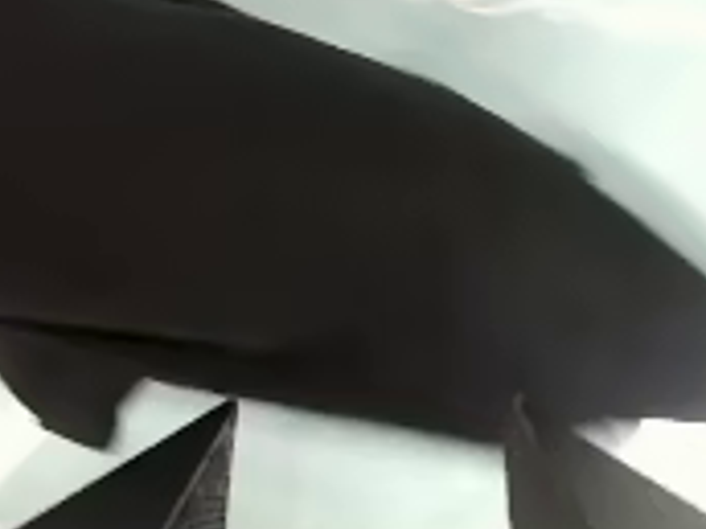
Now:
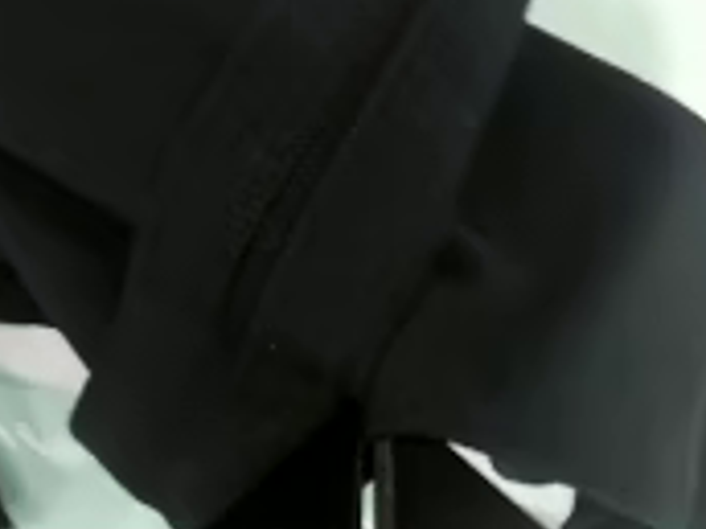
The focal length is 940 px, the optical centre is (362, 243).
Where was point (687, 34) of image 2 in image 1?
out of view
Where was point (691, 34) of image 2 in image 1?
out of view
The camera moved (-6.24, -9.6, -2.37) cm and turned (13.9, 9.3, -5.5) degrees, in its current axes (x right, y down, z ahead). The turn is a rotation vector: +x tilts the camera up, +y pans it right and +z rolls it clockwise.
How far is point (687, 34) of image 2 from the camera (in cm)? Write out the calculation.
Match in image 1: out of view, so can't triangulate
Depth ≈ 23.7 cm
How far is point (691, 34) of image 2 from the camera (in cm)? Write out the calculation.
Match in image 1: out of view, so can't triangulate
Depth ≈ 23.7 cm
